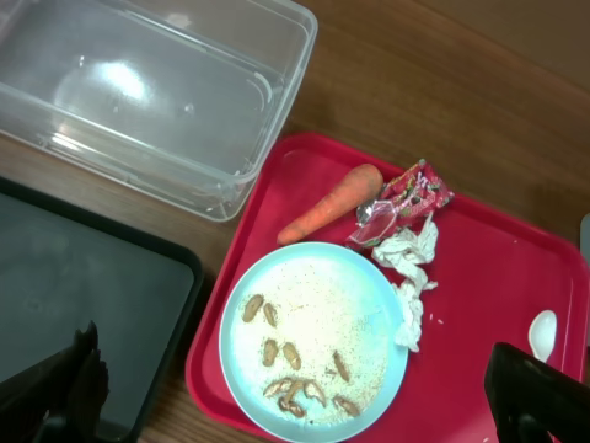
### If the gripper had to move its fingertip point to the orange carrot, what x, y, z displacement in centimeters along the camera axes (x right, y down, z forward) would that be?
(6.7, -7.1, 31.7)

